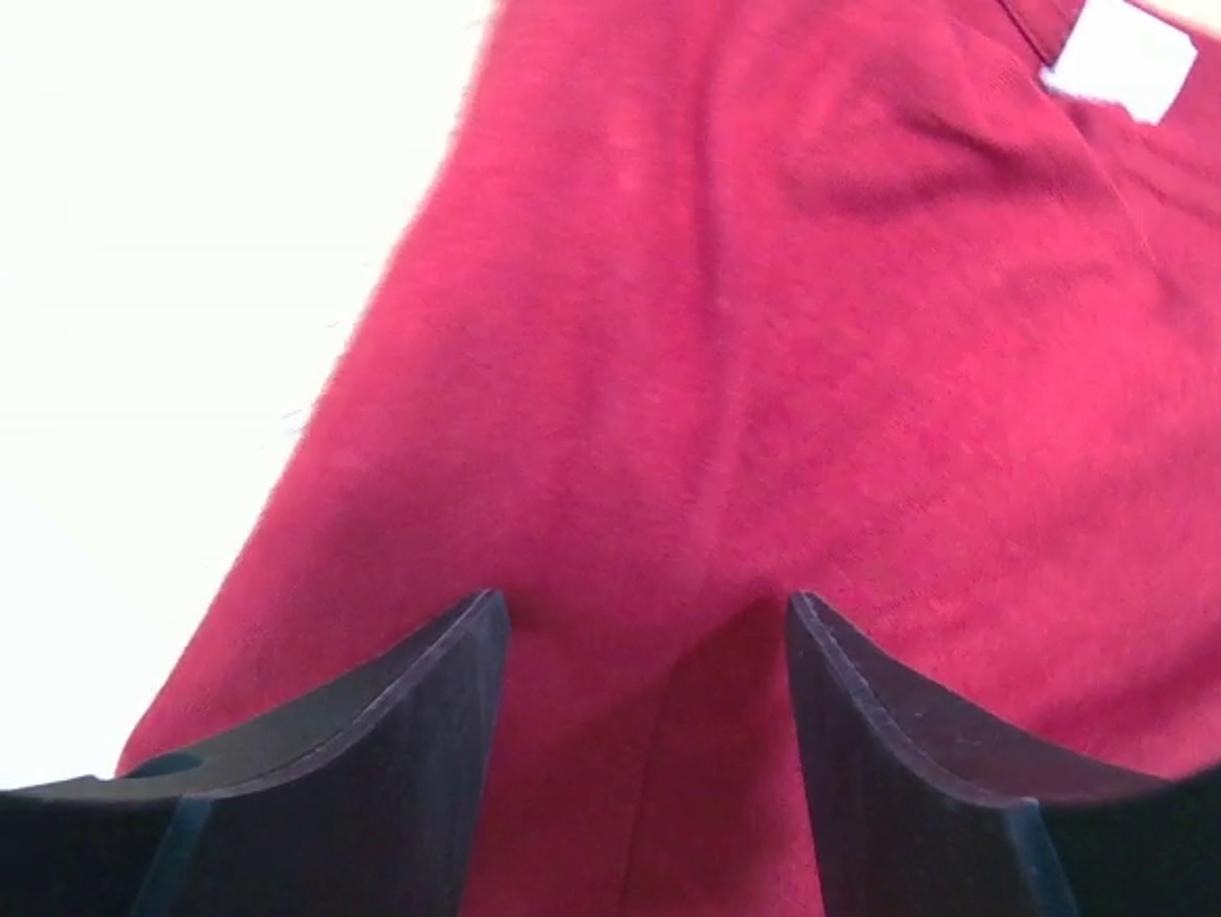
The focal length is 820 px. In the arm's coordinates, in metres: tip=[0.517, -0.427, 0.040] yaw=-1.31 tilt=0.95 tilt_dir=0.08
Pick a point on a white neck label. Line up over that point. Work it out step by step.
White neck label: pixel (1125, 55)
Spot straight below the gripper: (641, 608)
Offset right in the picture ≈ 0.109 m
Offset up in the picture ≈ 0.120 m
Picture right, in the arm's axes = (cos(yaw), sin(yaw)) = (cos(-1.31), sin(-1.31)) = (0.258, -0.966)
Picture up, in the arm's axes = (-sin(yaw), cos(yaw)) = (0.966, 0.258)
Move = offset right × picture right + offset up × picture up = 0.109 × (0.258, -0.966) + 0.120 × (0.966, 0.258) = (0.144, -0.074) m
Goal = tip + move = (0.517, -0.427) + (0.144, -0.074) = (0.661, -0.501) m
Length of the move = √(0.144² + (-0.074)²) = 0.162 m
Lined up already (within 0.02 m)? 0.162 ≥ 0.02, so no
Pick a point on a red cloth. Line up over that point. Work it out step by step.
Red cloth: pixel (770, 301)
Spot straight below the gripper: (641, 608)
Offset right in the picture ≈ 0.024 m
Offset up in the picture ≈ 0.058 m
Picture right, in the arm's axes = (cos(yaw), sin(yaw)) = (cos(-1.31), sin(-1.31)) = (0.258, -0.966)
Picture up, in the arm's axes = (-sin(yaw), cos(yaw)) = (0.966, 0.258)
Move = offset right × picture right + offset up × picture up = 0.024 × (0.258, -0.966) + 0.058 × (0.966, 0.258) = (0.062, -0.008) m
Goal = tip + move = (0.517, -0.427) + (0.062, -0.008) = (0.579, -0.435) m
Length of the move = √(0.062² + (-0.008)²) = 0.063 m
Lined up already (within 0.02 m)? 0.063 ≥ 0.02, so no
